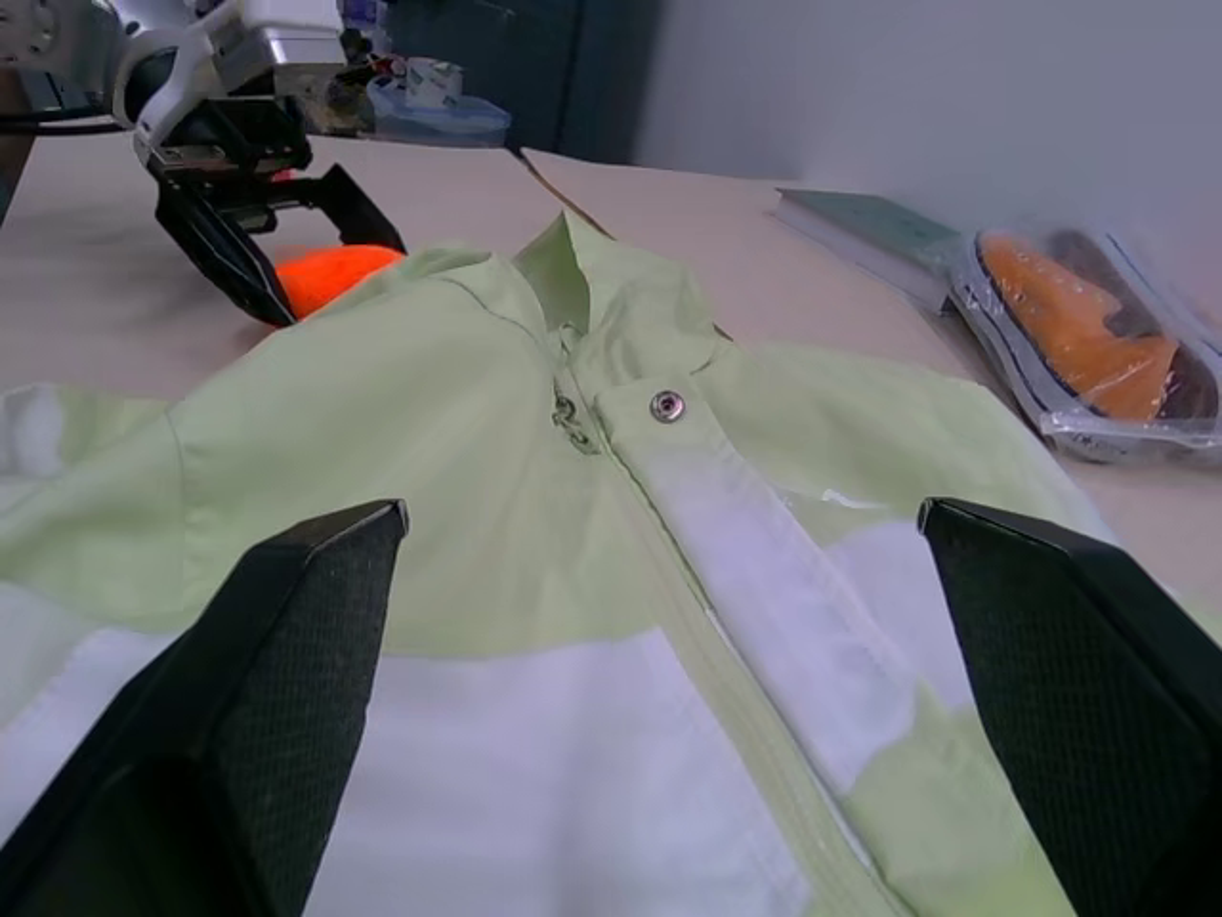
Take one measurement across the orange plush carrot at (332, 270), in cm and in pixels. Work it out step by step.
Actual size ≈ 4.7 cm
Endpoints: (288, 293), (382, 246)
Size in the image = sqrt((382 - 288)^2 + (293 - 246)^2) = 105 px
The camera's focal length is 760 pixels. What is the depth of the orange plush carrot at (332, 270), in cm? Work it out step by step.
Distance = focal length * actual size / size in the image = 760 * 4.7 / 105 = 34.0 cm
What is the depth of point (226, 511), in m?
0.195
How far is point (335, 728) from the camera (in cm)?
7.7
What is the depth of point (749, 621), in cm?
24.0
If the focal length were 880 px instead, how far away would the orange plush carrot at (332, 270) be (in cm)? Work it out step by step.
Distance = focal length * actual size / size in the image = 880 * 4.7 / 105 = 39.4 cm
